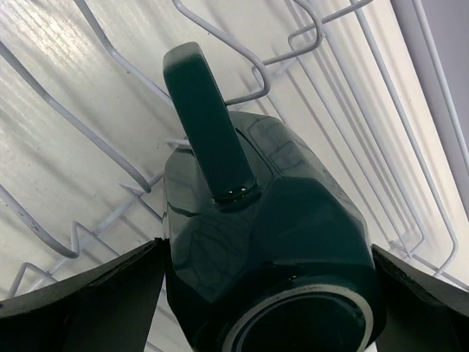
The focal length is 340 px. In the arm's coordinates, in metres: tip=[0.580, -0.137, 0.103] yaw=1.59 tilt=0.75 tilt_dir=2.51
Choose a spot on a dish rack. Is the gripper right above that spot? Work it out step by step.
Dish rack: at (343, 86)
Spot straight below the gripper: (262, 249)
Offset right in the picture ≈ 0.101 m
Offset up in the picture ≈ 0.073 m
Picture right, in the arm's axes = (cos(yaw), sin(yaw)) = (cos(1.59), sin(1.59)) = (-0.019, 1.000)
Picture up, in the arm's axes = (-sin(yaw), cos(yaw)) = (-1.000, -0.019)
Move = offset right × picture right + offset up × picture up = 0.101 × (-0.019, 1.000) + 0.073 × (-1.000, -0.019) = (-0.075, 0.100) m
Target = tip + move = (0.580, -0.137) + (-0.075, 0.100) = (0.505, -0.037) m
Length of the move = √((-0.075)² + 0.100²) = 0.125 m
Lined up (within 0.02 m)? 0.125 ≥ 0.02, so no
